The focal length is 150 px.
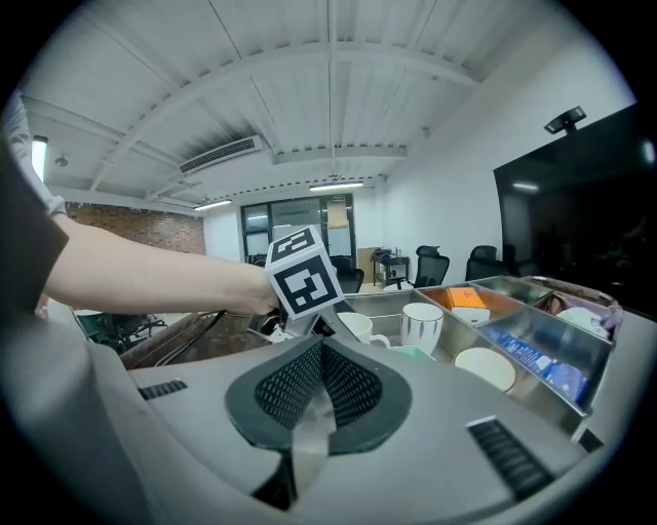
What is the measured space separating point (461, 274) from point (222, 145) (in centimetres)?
376.8

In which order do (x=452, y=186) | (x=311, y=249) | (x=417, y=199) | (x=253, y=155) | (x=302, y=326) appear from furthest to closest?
(x=417, y=199), (x=253, y=155), (x=452, y=186), (x=302, y=326), (x=311, y=249)

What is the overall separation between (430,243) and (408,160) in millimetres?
1560

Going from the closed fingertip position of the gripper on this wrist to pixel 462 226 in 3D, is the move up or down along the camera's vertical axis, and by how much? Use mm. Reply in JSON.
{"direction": "up", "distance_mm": 439}

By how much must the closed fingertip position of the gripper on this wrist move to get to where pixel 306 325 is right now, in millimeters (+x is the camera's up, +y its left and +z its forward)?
(-20, 13, 58)

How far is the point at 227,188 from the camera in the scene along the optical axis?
3211mm

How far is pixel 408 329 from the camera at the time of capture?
245 millimetres

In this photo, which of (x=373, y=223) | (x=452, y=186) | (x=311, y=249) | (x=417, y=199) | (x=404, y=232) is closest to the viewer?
(x=311, y=249)

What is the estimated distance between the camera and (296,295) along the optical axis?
0.14m

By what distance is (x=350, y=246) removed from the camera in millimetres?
3944

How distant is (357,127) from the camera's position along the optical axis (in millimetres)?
1832

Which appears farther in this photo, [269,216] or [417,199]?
[269,216]

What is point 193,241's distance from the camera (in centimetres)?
370.5

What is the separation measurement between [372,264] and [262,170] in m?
3.29

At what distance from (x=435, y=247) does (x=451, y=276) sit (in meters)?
0.49

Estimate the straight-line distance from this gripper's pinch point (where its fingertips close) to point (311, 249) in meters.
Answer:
0.07

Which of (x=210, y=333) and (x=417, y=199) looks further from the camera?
(x=417, y=199)

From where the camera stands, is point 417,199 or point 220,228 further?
point 220,228

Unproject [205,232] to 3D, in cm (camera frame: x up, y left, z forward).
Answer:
(83.7, 356.2, 399.9)

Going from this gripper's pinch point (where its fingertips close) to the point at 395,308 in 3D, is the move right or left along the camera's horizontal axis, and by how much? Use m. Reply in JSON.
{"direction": "right", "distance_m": 0.209}

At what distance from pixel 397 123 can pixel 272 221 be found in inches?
137.44

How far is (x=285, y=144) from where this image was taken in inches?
85.59

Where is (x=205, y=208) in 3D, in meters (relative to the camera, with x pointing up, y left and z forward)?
(1.444, 3.318, 3.638)

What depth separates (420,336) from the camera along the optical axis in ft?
0.74

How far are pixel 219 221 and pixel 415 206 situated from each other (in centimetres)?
486.5

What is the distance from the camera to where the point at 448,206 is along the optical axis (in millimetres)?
1598

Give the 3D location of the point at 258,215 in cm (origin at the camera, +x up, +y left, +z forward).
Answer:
(121.8, 181.3, 401.6)
